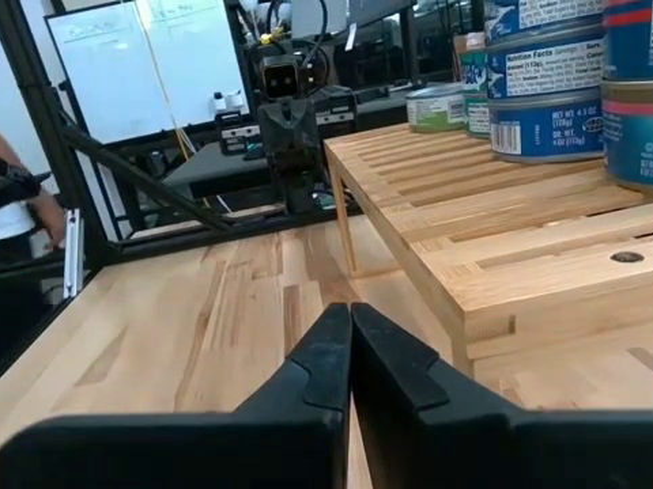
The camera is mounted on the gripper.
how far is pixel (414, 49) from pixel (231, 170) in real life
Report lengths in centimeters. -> They're about 76 cm apart.
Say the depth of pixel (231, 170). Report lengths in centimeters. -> I'd estimate 106 cm.
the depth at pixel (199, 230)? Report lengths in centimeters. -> About 79 cm.
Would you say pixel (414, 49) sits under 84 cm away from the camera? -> Nope.
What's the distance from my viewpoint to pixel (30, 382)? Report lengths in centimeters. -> Looks like 45 cm.
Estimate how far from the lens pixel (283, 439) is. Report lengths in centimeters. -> Close to 3 cm.
